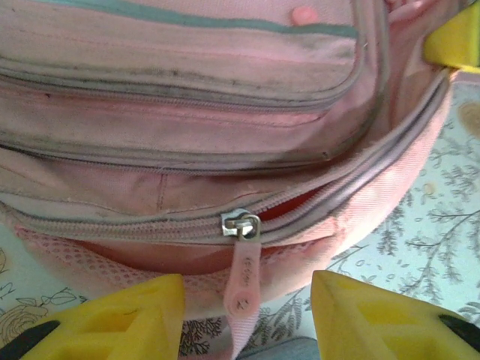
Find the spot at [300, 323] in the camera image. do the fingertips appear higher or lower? The fingertips are higher in the camera image.
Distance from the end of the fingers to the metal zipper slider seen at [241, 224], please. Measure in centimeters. Something like 2.6 cm.
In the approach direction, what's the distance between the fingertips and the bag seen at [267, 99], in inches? 3.2 in forward.
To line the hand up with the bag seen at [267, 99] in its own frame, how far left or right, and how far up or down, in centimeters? You'd move 1.1 cm to the right and 4.4 cm up.
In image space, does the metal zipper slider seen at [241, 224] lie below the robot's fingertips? No.
